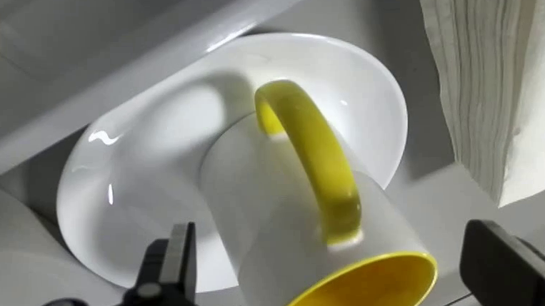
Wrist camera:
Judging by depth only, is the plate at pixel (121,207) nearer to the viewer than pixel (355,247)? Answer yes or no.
No
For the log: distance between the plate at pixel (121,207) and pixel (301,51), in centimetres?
12.0
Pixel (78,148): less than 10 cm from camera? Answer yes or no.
No
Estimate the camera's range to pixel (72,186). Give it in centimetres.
21.5
